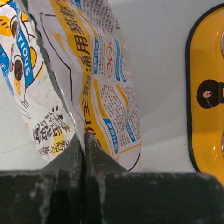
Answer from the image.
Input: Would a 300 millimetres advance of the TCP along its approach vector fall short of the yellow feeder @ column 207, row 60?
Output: no
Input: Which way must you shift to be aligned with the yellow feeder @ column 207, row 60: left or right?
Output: I'm going with right.
